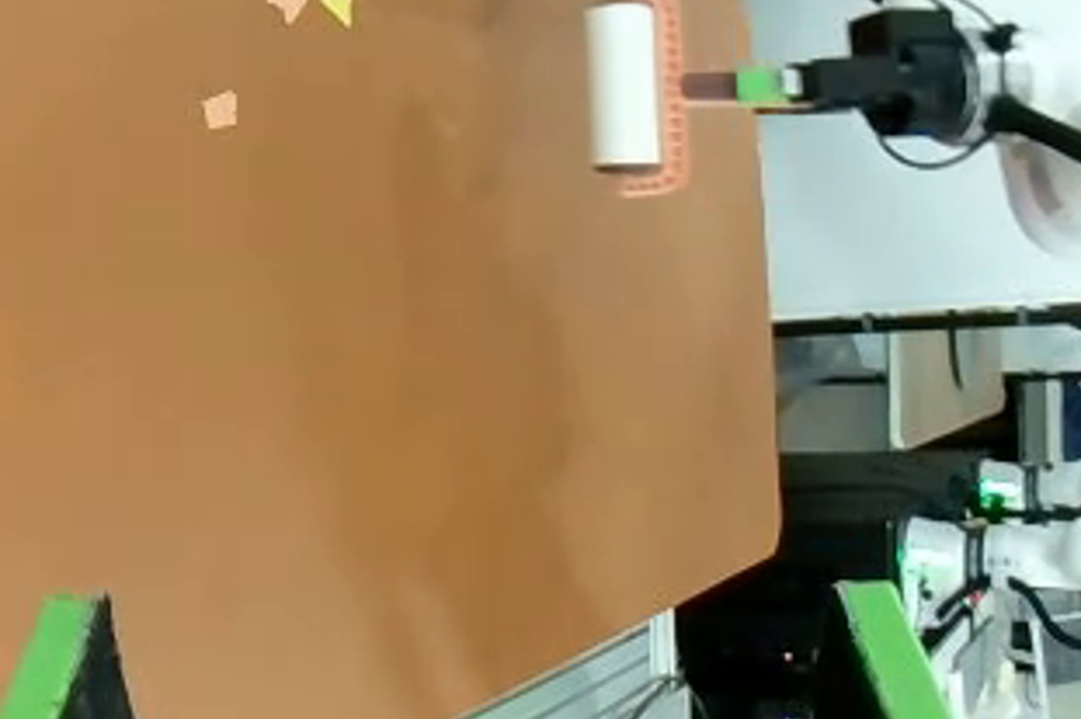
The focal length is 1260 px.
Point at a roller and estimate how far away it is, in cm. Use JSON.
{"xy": [623, 26], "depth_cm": 76.1}
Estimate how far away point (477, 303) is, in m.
0.790
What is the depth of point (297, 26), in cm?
65.9
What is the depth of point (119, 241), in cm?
54.1
